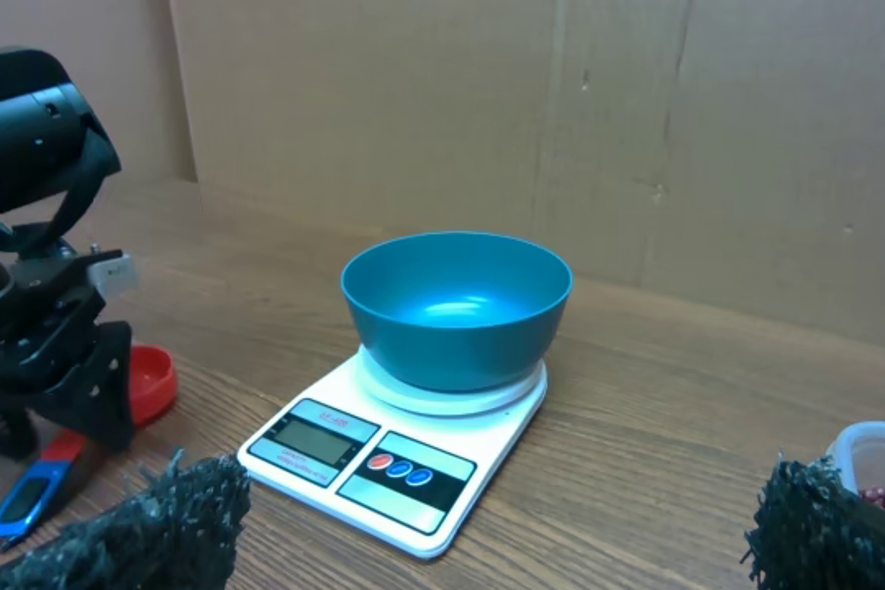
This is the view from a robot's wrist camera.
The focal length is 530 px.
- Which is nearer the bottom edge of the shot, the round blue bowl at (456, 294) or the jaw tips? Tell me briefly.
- The jaw tips are nearer the bottom of the shot than the round blue bowl at (456, 294).
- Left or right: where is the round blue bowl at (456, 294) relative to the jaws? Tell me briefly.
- Left, no doubt.
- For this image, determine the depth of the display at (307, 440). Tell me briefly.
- The camera is 34.5 cm from the display at (307, 440).
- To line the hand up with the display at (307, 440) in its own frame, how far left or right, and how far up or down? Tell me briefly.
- Move 13.2 cm to the left and 15.9 cm down.
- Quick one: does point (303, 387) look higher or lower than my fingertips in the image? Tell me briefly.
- In the image, point (303, 387) appears higher than the fingertips.
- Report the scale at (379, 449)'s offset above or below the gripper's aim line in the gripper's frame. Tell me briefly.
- Shift 16.0 cm down.
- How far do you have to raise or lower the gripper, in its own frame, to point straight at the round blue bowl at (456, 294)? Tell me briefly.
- The gripper should go 12.4 cm down.
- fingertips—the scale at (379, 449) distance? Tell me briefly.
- Estimated at 26.4 cm.
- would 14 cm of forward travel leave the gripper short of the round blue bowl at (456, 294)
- Yes.
